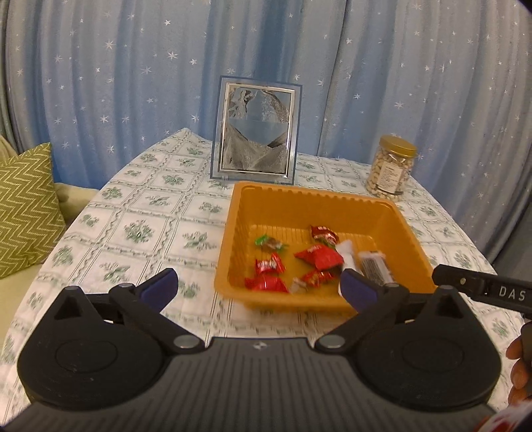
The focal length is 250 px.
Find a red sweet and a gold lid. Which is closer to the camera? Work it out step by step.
Red sweet: pixel (268, 266), depth ≈ 30.9 cm
Gold lid: pixel (390, 143), depth ≈ 49.1 cm
Depths: 30.9 < 49.1
Closer: red sweet
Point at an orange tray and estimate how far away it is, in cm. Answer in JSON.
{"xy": [279, 212], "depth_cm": 39.3}
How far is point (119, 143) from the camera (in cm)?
76.8
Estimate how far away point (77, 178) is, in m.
0.868
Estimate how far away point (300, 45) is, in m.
0.564
